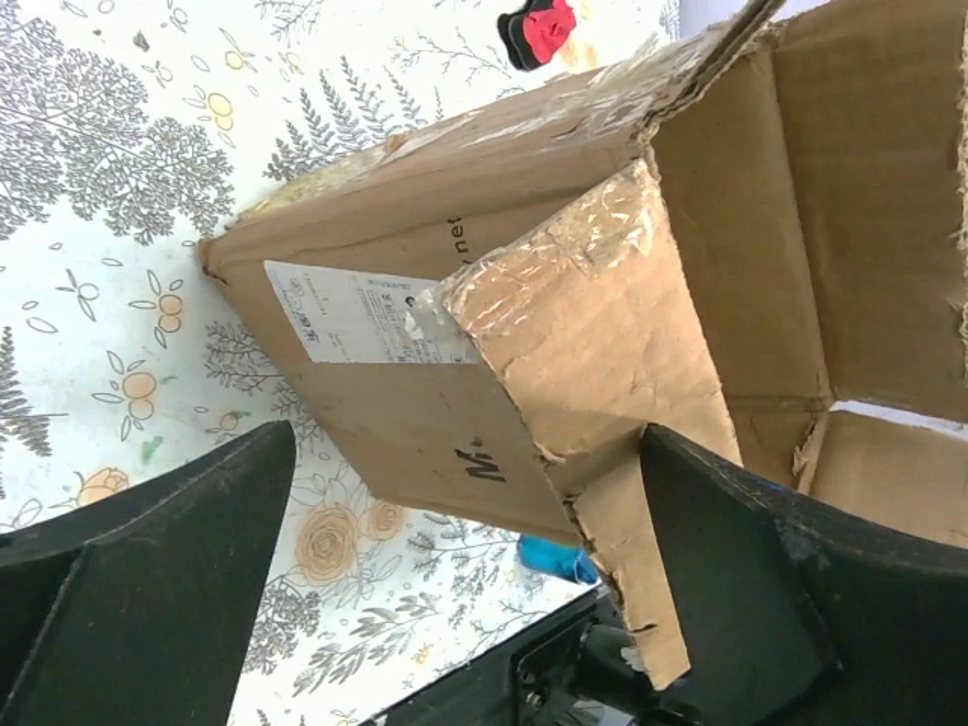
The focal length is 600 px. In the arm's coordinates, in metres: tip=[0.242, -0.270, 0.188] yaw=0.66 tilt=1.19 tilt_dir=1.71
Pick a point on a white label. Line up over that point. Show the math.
White label: pixel (348, 316)
Going straight down, the gripper lands at: (466, 440)
Gap right in the image ≈ 0.020 m (measured parallel to the ground, though from here the point appears left of the landing spot)
Gap up in the image ≈ 0.040 m
Image right, in the arm's axes = (cos(yaw), sin(yaw)) = (cos(0.66), sin(0.66)) = (0.790, 0.613)
Image up, in the arm's axes = (-sin(yaw), cos(yaw)) = (-0.613, 0.790)
Move = gap right × image right + gap up × image up = 0.020 × (0.790, 0.613) + 0.040 × (-0.613, 0.790) = (-0.009, 0.044) m
Goal = tip + move = (0.242, -0.270) + (-0.009, 0.044) = (0.233, -0.226) m
Length of the move = √((-0.009)² + 0.044²) = 0.045 m
Already lined up (within 0.02 m)? 0.045 ≥ 0.02, so no
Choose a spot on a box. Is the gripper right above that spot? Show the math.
Box: pixel (701, 238)
Going straight down, the gripper lands at: (466, 440)
Gap right in the image ≈ 0.117 m
Gap up in the image ≈ 0.075 m
Image right, in the arm's axes = (cos(yaw), sin(yaw)) = (cos(0.66), sin(0.66)) = (0.790, 0.613)
Image up, in the arm's axes = (-sin(yaw), cos(yaw)) = (-0.613, 0.790)
Move = gap right × image right + gap up × image up = 0.117 × (0.790, 0.613) + 0.075 × (-0.613, 0.790) = (0.046, 0.131) m
Goal = tip + move = (0.242, -0.270) + (0.046, 0.131) = (0.288, -0.139) m
Length of the move = √(0.046² + 0.131²) = 0.139 m
Lined up (within 0.02 m)? 0.139 ≥ 0.02, so no
